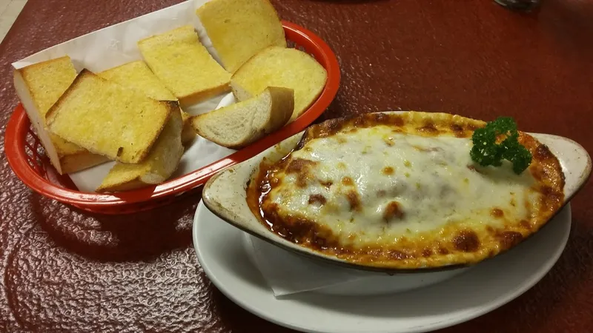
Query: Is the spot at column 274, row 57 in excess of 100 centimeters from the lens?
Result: no
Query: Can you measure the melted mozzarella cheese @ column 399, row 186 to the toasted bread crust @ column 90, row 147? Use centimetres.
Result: 22.5 centimeters
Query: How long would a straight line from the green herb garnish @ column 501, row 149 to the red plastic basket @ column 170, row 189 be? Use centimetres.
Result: 21.0 centimeters
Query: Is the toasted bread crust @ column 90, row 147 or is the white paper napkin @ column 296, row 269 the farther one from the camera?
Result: the toasted bread crust
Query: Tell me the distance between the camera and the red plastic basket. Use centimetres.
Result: 47.1 centimeters
